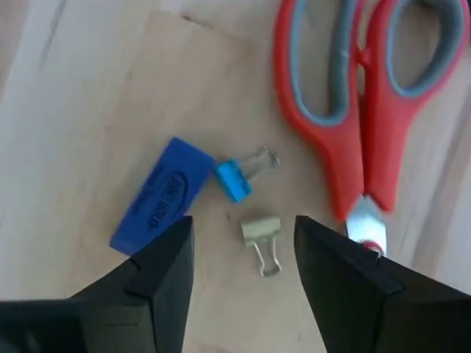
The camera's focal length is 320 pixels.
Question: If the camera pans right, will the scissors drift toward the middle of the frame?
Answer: yes

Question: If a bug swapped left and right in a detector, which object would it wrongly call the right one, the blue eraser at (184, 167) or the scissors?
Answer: the blue eraser

